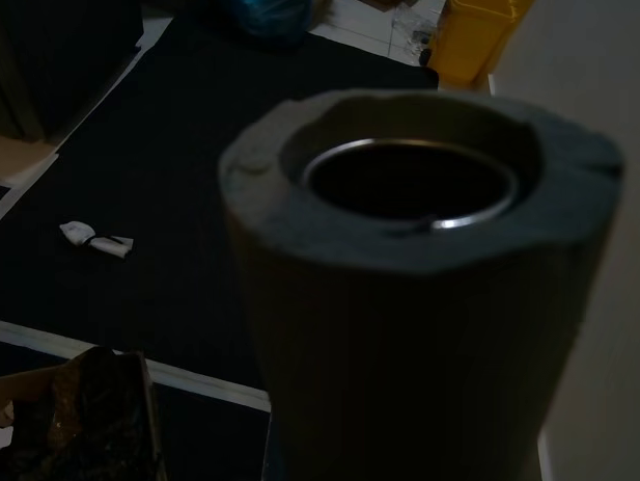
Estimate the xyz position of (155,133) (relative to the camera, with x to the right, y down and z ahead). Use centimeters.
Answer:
(-40.6, -26.3, 104.1)

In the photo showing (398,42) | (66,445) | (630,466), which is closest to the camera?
(66,445)

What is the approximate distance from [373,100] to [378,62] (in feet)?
4.992

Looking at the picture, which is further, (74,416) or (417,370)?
(74,416)

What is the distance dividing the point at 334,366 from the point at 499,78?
1.507 meters

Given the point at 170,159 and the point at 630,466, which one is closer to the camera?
the point at 630,466

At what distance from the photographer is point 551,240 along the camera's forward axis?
6.3 cm

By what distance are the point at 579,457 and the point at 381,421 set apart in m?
0.753

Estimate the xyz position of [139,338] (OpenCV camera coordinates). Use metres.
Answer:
(-0.316, 0.171, 0.745)

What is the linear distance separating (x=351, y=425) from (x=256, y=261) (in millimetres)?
39

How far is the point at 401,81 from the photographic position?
1445mm

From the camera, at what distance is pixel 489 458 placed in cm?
8.7

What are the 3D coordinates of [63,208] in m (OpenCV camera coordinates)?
(-0.523, -0.066, 0.865)

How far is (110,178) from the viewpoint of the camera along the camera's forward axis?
3.063ft

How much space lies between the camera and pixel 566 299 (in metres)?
0.070

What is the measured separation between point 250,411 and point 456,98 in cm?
71.6

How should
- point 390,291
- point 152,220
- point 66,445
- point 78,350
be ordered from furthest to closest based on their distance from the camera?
point 152,220, point 78,350, point 66,445, point 390,291

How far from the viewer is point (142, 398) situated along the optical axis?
0.516m

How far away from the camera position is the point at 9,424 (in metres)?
0.539

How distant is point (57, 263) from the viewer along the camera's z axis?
794 millimetres

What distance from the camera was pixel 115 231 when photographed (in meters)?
0.861

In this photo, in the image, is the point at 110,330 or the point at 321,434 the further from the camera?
the point at 110,330

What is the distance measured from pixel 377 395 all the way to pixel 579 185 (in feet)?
0.166
